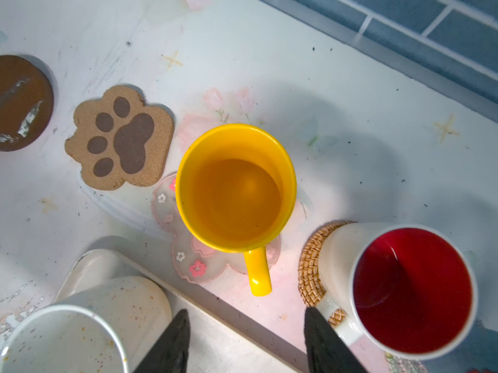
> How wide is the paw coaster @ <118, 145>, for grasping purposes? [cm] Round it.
Somewhere near 11 cm.
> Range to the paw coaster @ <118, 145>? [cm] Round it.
It's roughly 25 cm from the lens.
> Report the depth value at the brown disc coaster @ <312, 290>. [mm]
Roughly 228 mm.
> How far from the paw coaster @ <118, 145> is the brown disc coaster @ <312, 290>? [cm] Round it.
27 cm
